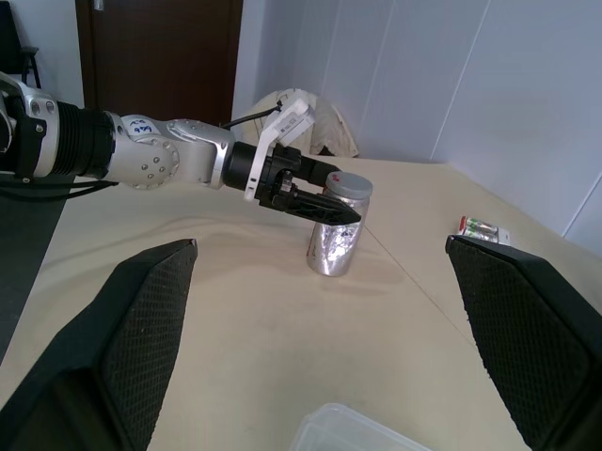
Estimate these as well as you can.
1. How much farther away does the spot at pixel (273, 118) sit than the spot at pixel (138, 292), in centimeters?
Something like 28 cm.
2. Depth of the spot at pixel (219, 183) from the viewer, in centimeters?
The spot at pixel (219, 183) sits about 37 cm away.
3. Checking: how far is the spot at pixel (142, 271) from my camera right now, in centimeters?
I'd say 7 cm.
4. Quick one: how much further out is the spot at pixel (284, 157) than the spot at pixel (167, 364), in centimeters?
The spot at pixel (284, 157) sits 29 cm further back.
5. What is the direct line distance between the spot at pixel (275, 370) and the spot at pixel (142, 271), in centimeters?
26 cm or so.
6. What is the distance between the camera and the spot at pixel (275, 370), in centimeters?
It's about 31 cm away.
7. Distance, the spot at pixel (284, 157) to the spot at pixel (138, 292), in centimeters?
Roughly 31 cm.
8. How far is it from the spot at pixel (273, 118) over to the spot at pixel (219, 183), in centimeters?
About 8 cm, straight-line.
